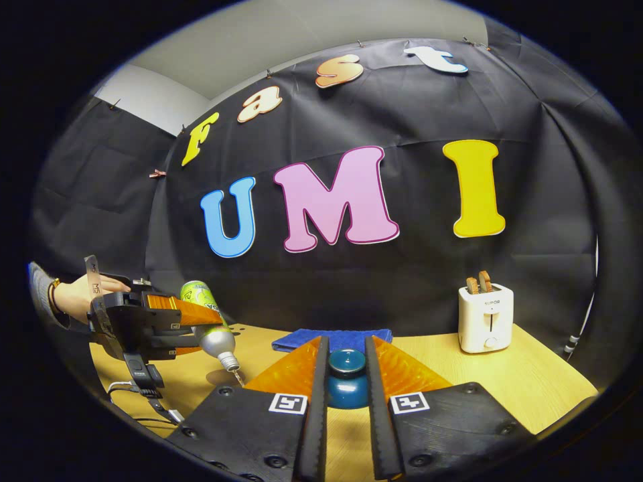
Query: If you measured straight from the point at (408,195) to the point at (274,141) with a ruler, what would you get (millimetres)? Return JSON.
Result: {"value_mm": 629}
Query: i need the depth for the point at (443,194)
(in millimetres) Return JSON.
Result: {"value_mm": 510}
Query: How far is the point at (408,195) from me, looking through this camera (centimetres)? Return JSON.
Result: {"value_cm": 56.1}
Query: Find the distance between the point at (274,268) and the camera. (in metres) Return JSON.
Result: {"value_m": 0.789}
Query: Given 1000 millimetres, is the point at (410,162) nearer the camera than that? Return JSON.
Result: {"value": true}
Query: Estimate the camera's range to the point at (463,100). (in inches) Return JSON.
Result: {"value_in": 17.7}
